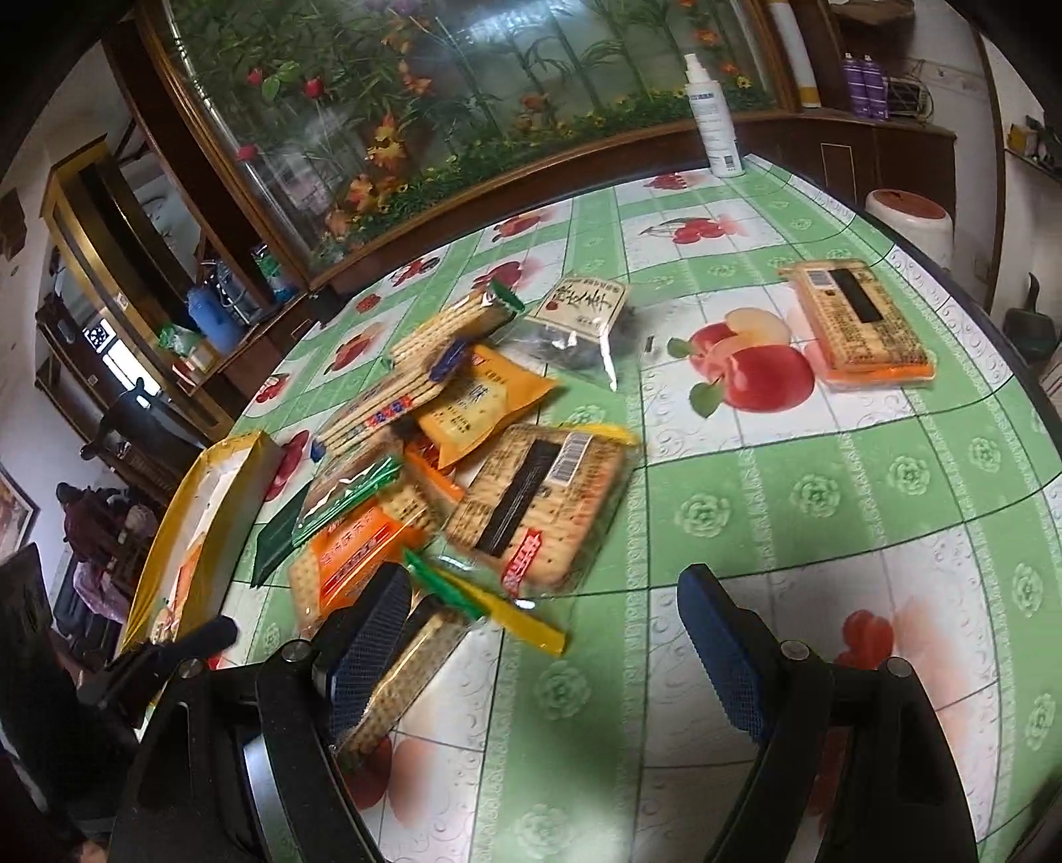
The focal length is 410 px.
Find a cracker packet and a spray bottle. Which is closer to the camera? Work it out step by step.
Cracker packet: at (581, 328), depth ≈ 22.6 cm
Spray bottle: at (717, 139), depth ≈ 34.8 cm
Depths: 22.6 < 34.8
Closer to the camera: cracker packet
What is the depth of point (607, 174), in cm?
98.1
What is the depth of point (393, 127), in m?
0.896
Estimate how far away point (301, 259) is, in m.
1.255
